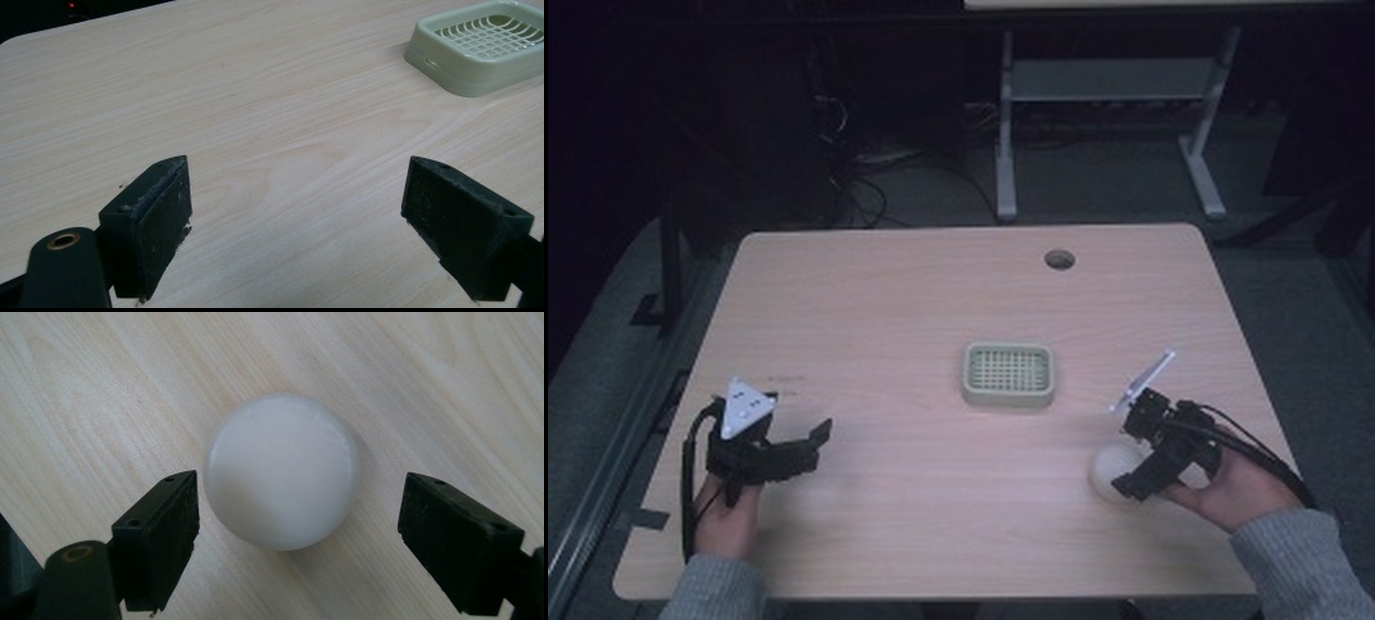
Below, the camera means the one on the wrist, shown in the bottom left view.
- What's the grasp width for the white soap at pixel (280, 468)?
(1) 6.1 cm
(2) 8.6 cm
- 1
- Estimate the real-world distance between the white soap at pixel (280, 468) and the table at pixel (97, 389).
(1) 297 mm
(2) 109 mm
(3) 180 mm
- 2
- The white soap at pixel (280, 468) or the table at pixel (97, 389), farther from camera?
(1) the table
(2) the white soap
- 1
